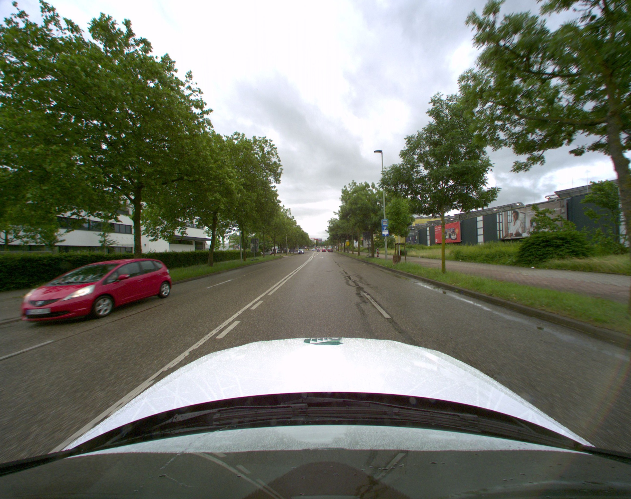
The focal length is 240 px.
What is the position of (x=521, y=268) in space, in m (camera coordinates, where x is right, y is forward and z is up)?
(10.34, 12.12, -1.03)

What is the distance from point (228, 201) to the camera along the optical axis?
13.9 m

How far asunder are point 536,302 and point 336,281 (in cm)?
707

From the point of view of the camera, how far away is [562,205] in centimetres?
2136

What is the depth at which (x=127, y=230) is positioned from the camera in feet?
122

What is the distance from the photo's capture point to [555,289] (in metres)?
6.34

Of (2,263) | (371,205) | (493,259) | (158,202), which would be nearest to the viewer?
(2,263)

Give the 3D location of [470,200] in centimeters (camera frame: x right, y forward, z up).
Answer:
(749, 1175, 232)

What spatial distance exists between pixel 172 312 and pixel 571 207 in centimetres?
3052

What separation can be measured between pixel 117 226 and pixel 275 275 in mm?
37954

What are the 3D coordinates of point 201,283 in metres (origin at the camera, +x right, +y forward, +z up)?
(-6.19, 12.35, -1.84)

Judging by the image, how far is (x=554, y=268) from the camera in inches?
452

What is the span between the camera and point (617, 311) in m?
4.45

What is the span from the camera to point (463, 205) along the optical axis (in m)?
11.3

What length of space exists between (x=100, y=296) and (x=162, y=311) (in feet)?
5.72

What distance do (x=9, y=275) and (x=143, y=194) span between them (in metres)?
7.54

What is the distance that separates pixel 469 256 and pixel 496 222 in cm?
1633

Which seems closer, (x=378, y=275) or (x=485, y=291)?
(x=485, y=291)

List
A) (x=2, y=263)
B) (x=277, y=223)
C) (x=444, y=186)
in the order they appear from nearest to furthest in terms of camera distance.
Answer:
(x=444, y=186), (x=2, y=263), (x=277, y=223)

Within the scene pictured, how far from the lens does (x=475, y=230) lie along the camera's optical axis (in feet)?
112

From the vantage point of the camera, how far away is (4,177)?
9280 mm

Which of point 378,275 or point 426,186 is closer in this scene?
point 426,186

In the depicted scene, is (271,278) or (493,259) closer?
(271,278)
